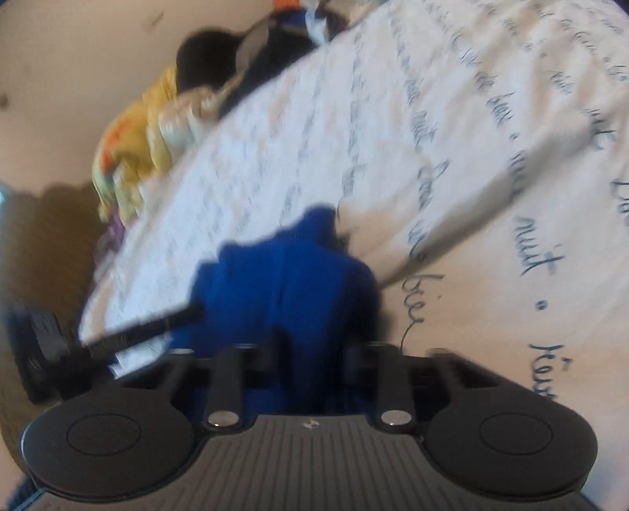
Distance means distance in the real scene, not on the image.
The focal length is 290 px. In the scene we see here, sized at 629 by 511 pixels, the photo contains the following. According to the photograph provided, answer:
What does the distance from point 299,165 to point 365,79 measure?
13.2 centimetres

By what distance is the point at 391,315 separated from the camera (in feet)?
0.489

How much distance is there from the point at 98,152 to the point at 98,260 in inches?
17.17

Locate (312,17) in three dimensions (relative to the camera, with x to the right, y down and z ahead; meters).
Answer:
(0.001, -0.552, 0.488)

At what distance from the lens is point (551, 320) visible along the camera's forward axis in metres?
0.093

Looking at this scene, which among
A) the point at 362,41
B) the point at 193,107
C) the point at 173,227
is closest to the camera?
the point at 362,41

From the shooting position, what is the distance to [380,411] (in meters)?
0.059

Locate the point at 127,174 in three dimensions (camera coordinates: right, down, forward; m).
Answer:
(-0.585, -0.284, 0.770)

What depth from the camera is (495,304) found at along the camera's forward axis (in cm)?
11.5

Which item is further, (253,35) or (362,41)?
(253,35)

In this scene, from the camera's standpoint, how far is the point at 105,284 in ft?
2.032

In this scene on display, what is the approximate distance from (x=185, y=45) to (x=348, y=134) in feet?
2.697

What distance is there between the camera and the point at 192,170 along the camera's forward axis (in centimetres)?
56.8

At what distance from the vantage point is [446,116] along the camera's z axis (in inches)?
7.09

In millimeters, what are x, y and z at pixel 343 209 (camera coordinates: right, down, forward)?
(22, -39, 209)

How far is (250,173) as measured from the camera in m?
0.349

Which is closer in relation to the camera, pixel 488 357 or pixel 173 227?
pixel 488 357

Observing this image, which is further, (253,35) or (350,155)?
(253,35)

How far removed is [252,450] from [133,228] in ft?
2.836

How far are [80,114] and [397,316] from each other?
8.002 ft

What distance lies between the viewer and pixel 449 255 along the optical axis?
0.466 feet

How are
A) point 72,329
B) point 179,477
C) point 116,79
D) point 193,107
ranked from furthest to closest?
point 116,79, point 72,329, point 193,107, point 179,477

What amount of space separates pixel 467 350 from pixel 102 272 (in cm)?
116.5
